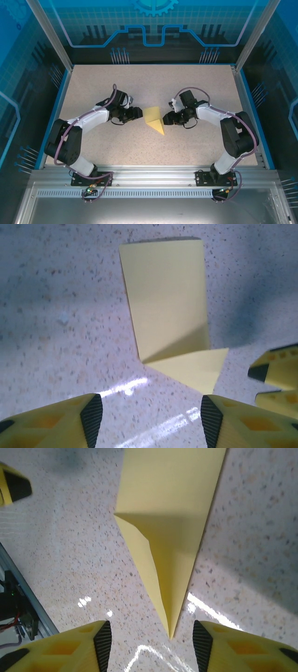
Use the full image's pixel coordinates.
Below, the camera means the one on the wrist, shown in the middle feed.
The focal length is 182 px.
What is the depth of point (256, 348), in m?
0.295
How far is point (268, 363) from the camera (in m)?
0.205
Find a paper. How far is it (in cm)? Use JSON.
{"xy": [170, 308], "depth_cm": 18.0}
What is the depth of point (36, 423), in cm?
6.5
